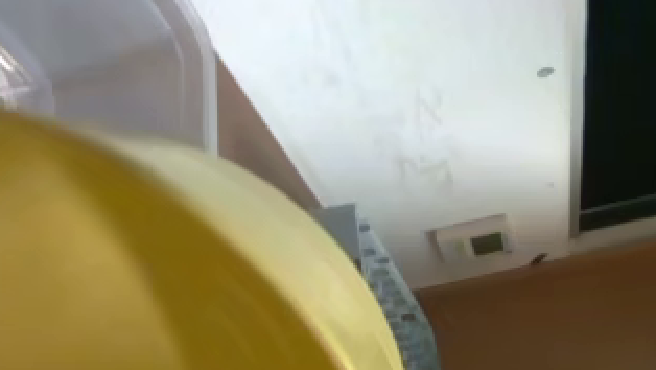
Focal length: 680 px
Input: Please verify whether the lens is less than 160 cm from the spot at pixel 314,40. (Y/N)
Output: Y
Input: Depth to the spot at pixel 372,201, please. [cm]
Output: 100.6 cm
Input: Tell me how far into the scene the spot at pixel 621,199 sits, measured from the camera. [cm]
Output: 110.0 cm
